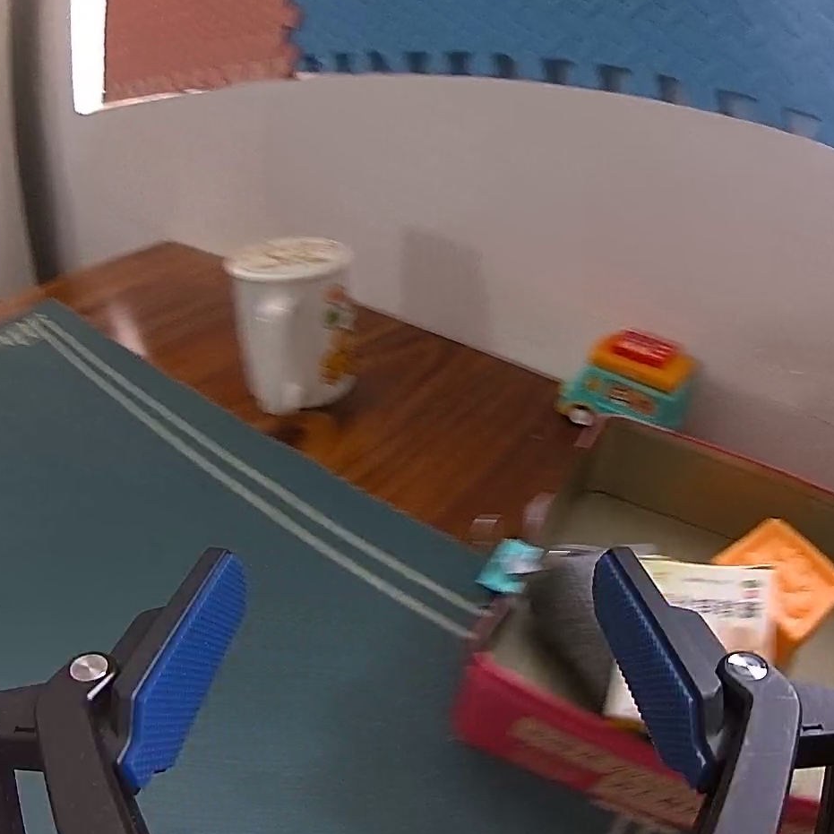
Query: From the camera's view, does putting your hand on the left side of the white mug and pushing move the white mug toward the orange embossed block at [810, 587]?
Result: yes
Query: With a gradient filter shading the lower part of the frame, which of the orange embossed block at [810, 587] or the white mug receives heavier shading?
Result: the orange embossed block
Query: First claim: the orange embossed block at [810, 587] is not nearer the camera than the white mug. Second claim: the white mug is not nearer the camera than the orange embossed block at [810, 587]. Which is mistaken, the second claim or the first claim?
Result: the first claim
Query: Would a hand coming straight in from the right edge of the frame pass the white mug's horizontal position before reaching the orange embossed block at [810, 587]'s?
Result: no
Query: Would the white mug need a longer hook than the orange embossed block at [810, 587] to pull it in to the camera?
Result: yes
